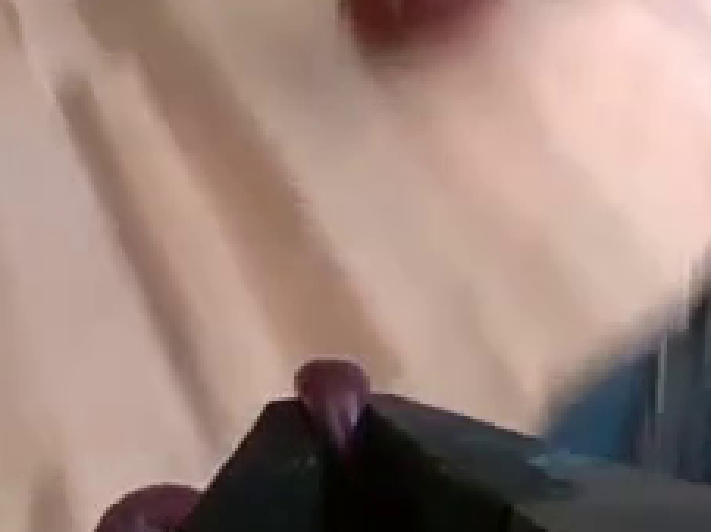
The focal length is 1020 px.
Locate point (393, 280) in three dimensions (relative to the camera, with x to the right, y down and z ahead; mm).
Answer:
(15, 6, 448)

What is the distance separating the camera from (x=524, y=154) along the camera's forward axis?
1.604 feet

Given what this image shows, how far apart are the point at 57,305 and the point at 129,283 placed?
33 mm

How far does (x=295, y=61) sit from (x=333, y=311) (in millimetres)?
150

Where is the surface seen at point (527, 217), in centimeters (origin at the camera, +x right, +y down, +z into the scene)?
(7.6, -2.2, 46.9)

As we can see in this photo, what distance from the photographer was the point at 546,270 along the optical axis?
1.488 feet

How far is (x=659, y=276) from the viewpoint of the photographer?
454 millimetres

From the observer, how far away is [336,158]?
1.588 ft

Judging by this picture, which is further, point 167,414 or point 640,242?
point 640,242

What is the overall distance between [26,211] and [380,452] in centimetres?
40.5

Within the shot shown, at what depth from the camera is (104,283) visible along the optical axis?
0.441m

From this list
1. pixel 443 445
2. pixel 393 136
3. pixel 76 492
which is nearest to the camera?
pixel 443 445

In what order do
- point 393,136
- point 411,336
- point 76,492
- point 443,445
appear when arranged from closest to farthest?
1. point 443,445
2. point 76,492
3. point 411,336
4. point 393,136

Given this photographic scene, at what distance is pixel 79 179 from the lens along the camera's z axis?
472 millimetres

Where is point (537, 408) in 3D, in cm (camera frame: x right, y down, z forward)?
(7.1, 5.7, 41.7)

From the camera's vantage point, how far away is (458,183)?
479 millimetres

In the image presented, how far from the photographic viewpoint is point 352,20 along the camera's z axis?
20.23 inches

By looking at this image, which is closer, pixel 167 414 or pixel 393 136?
pixel 167 414

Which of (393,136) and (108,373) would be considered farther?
(393,136)

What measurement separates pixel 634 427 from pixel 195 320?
18.3 centimetres

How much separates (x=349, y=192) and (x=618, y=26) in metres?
0.177

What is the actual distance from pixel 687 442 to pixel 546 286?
3.41 inches

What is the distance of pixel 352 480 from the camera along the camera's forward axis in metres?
0.093
